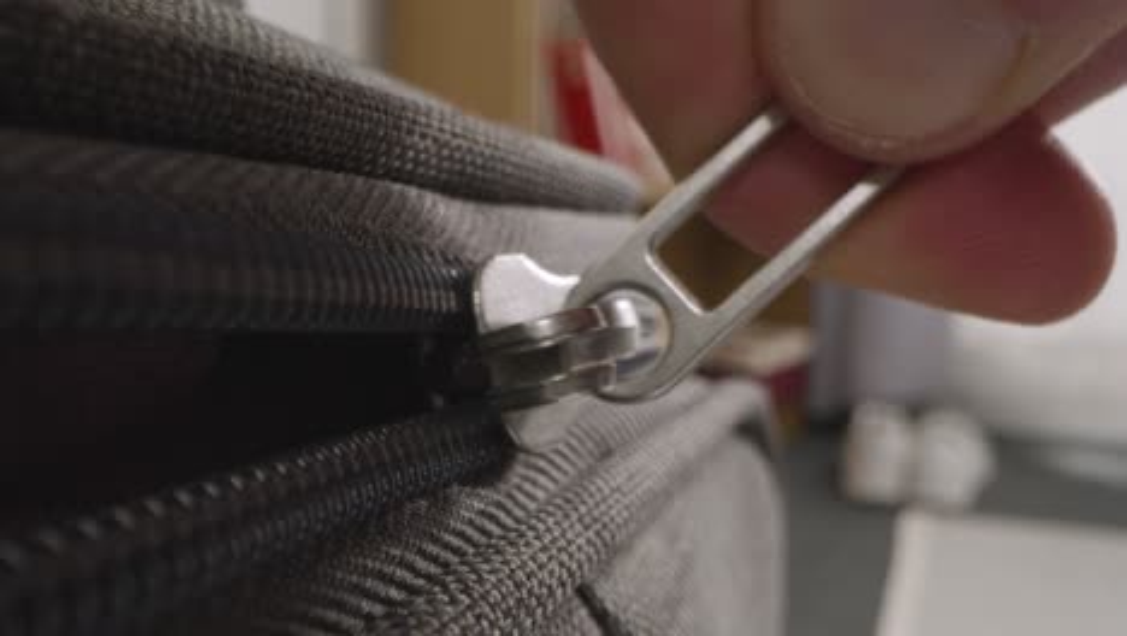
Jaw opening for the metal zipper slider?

About 0.8 centimeters.

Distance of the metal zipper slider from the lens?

About 9.6 centimeters.

